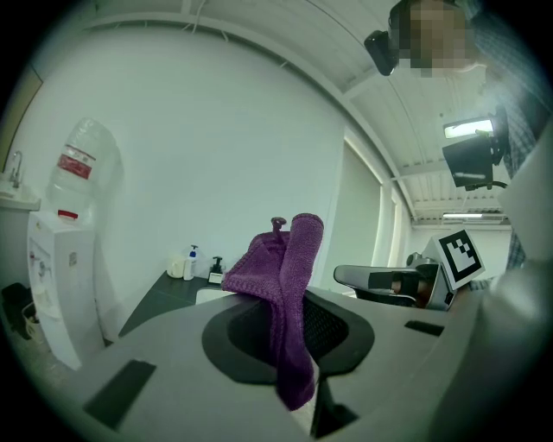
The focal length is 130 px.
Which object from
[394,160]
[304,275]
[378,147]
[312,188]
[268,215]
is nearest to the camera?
[304,275]

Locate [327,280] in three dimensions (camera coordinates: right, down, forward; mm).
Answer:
(554, 681, 1361)

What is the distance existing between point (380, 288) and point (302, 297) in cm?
10.9

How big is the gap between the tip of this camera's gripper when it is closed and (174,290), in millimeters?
612

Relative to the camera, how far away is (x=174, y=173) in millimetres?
573

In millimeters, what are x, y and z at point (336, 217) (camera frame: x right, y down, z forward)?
(654, -39, 1394)

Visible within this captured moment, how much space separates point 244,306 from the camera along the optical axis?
69 millimetres

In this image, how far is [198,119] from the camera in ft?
1.97

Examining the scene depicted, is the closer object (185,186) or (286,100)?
(185,186)

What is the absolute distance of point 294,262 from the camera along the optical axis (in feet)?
0.29

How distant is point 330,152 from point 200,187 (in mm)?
1161

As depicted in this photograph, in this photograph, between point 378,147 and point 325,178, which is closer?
point 325,178

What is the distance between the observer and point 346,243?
1.51m

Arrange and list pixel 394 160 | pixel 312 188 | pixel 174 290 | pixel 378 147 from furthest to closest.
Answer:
pixel 394 160 > pixel 378 147 > pixel 312 188 > pixel 174 290

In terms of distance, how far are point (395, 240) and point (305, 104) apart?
312.3 cm

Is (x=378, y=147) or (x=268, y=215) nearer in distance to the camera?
(x=268, y=215)

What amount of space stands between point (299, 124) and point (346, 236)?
1322mm

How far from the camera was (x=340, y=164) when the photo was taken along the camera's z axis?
1205mm

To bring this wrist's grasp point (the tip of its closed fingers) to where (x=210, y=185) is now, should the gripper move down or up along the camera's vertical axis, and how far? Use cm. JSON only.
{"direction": "up", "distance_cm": 25.7}

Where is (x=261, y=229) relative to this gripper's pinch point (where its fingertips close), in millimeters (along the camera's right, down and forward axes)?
(-116, -4, 712)

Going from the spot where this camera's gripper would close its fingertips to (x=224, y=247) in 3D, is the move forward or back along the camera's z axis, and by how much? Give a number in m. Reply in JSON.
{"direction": "forward", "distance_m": 0.605}

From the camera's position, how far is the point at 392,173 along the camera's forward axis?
6.394 ft

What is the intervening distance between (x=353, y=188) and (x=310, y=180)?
3.154ft

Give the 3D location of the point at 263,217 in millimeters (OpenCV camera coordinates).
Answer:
(-97, -27, 826)

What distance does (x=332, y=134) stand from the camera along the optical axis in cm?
115.3

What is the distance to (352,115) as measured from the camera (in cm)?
123.0

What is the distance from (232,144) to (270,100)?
548 millimetres
